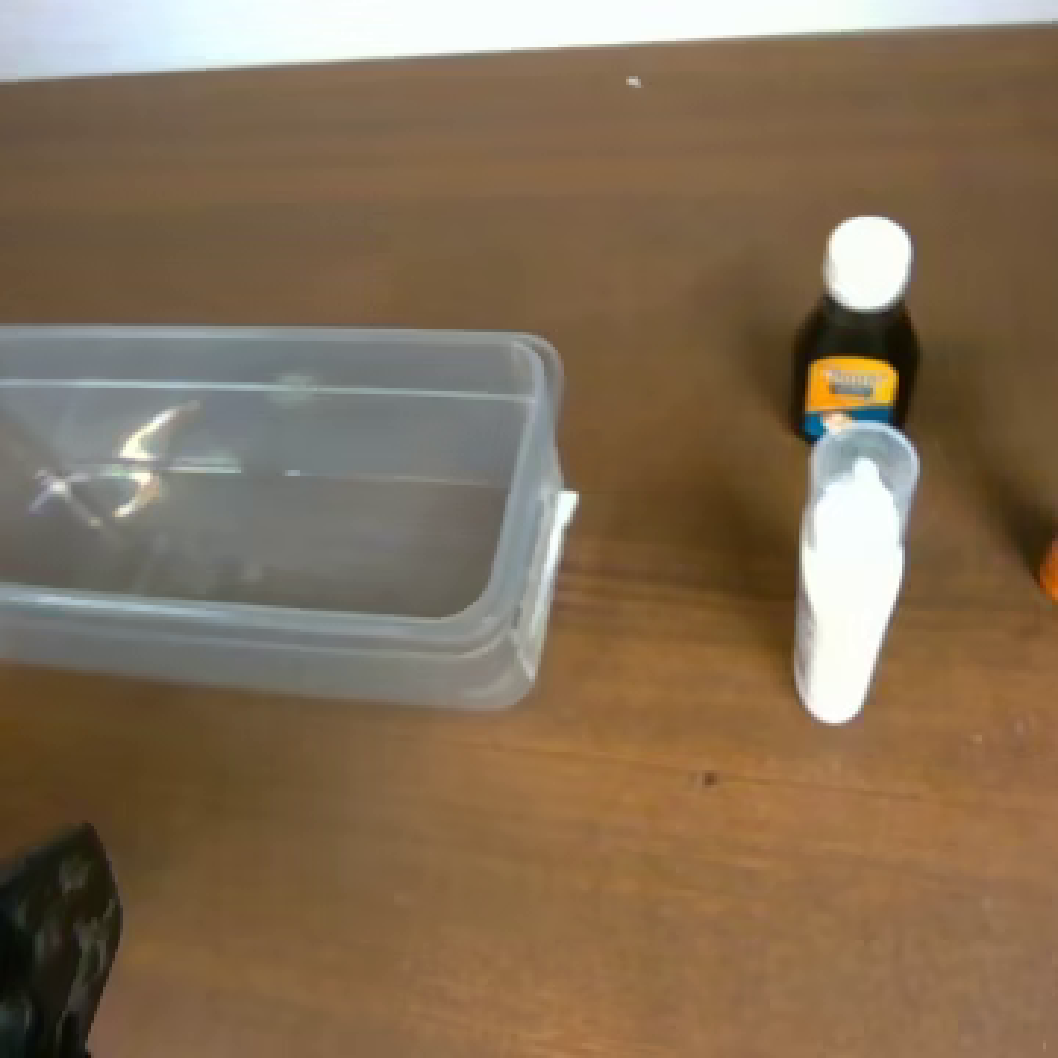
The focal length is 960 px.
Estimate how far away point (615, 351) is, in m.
0.500
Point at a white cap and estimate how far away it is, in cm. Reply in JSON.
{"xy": [871, 251], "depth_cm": 35.8}
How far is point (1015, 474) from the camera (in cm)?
42.6
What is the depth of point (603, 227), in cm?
55.1
